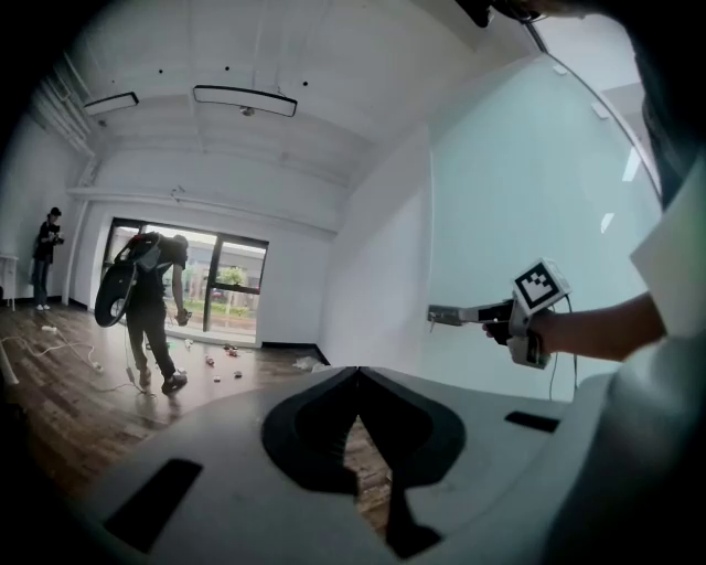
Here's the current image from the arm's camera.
Query: distance camera the spot at pixel (x=289, y=265)
Answer in m. Answer in JSON.
Result: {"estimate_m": 2.70}
Query: Work out how far the handle near (x=455, y=313) is from the camera's viewpoint. Answer in m. Answer in JSON.
Result: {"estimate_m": 0.62}
Query: The spot at pixel (x=265, y=144) is less than 1.4 metres from camera, true? Answer in JSON.
Result: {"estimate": false}
Query: Could you estimate how far the spot at pixel (x=254, y=167) is from the camera, in m? Answer in JSON.
Result: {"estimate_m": 2.24}
Query: What's the 3D distance the spot at pixel (x=267, y=370) to the handle near (x=455, y=313), in m? Answer in JSON.
Result: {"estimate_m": 2.15}
